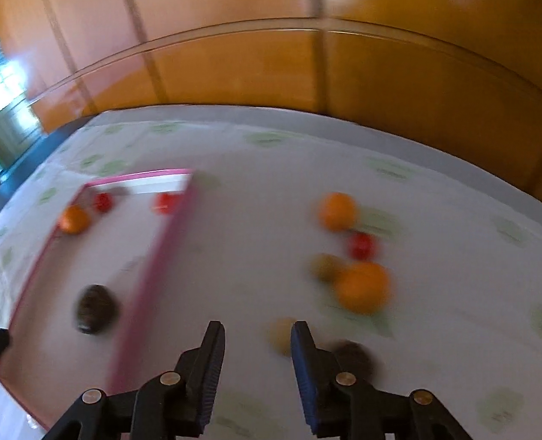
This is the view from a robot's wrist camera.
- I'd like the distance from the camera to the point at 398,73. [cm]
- It's 30.1 centimetres away.
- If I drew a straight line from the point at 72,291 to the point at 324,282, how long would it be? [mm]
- About 266 millimetres, straight-line.
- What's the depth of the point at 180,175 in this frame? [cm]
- I'd estimate 28.0 centimetres.
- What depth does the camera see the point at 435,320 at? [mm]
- Estimated at 179 millimetres.
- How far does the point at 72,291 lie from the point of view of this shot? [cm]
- I'd say 22.2 centimetres.
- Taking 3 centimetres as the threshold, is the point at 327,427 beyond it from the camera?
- Yes
